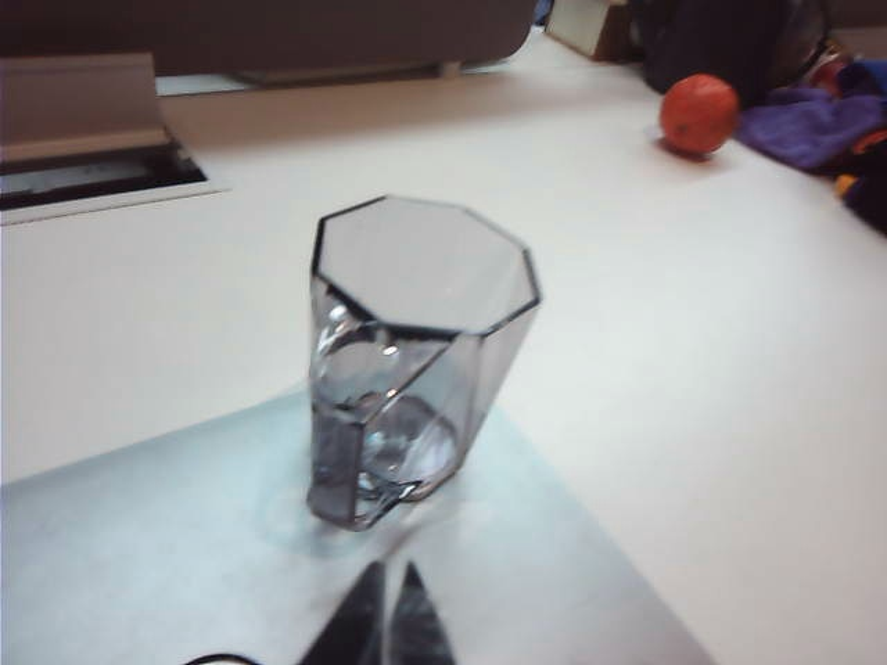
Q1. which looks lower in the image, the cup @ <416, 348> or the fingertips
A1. the fingertips

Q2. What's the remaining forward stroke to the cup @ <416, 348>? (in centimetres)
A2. 10.0 cm

